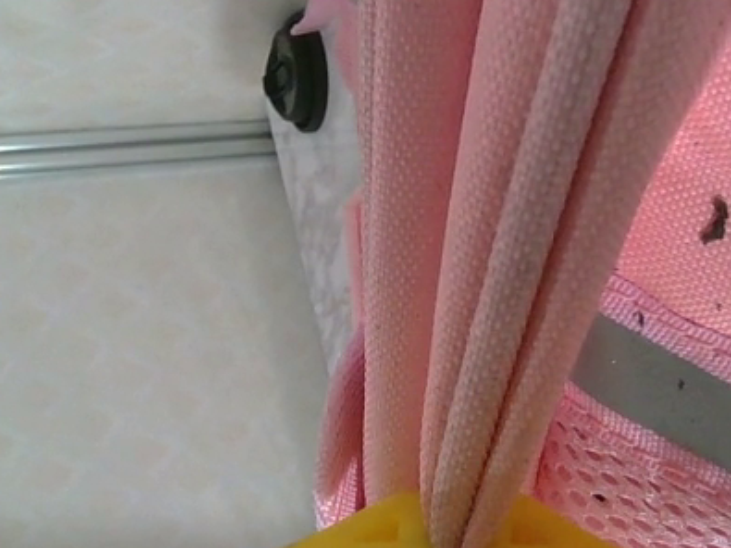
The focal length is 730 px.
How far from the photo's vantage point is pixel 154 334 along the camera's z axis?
0.682m

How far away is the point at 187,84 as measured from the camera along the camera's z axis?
646 millimetres

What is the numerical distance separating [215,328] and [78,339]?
11.6 centimetres

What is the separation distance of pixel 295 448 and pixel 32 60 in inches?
15.36

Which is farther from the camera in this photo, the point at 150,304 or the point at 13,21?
the point at 150,304

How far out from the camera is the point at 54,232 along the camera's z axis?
677 millimetres

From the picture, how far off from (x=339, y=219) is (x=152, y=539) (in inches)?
12.39

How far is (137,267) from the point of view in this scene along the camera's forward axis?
2.277 feet

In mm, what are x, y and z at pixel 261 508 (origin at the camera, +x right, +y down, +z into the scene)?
(-91, 209, 668)

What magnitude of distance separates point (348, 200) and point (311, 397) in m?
0.246

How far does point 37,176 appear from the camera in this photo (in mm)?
682

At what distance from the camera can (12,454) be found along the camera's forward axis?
61.7 cm

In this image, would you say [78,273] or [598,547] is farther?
[78,273]

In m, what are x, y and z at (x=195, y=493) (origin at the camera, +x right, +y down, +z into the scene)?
(-0.146, 0.190, 0.655)

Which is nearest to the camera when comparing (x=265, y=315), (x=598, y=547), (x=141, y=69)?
(x=598, y=547)

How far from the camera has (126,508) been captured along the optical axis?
633 millimetres

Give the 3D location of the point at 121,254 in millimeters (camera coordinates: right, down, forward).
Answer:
(-221, -18, 692)

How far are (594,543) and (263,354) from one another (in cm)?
64.6

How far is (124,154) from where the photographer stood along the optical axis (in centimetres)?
70.5

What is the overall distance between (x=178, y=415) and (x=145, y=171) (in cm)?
23.4

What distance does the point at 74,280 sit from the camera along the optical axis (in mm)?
672

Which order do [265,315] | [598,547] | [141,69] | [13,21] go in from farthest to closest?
[265,315]
[141,69]
[13,21]
[598,547]
